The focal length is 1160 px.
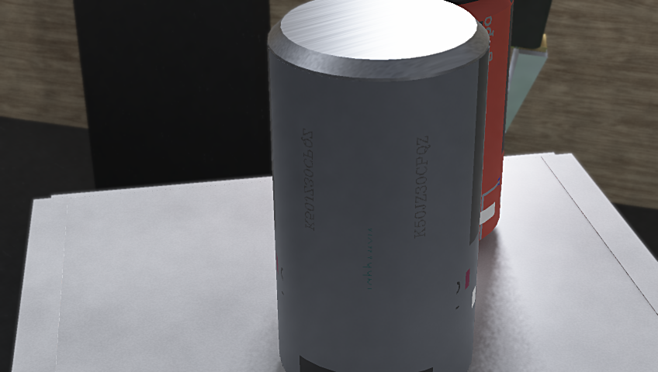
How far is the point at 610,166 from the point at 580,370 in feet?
9.171

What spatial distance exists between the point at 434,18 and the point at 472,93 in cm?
2.9

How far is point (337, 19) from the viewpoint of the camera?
13.69 inches

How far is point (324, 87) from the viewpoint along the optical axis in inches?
12.72

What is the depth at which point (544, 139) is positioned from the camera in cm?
313.3

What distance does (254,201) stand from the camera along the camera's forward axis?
504mm

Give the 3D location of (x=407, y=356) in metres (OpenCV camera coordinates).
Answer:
(0.025, 0.053, 0.362)

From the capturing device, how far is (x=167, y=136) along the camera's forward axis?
2.722 m

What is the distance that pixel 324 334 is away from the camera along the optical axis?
363 mm

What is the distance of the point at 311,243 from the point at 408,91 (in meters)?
0.059

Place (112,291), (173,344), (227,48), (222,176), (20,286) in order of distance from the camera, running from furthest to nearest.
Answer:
(20,286) → (222,176) → (227,48) → (112,291) → (173,344)

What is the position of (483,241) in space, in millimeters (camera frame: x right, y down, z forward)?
(62, 22, 471)

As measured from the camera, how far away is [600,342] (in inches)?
16.09

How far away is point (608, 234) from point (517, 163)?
71 mm

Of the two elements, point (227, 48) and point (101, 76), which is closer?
point (227, 48)

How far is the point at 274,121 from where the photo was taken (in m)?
0.348

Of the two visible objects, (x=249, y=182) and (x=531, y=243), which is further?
(x=249, y=182)
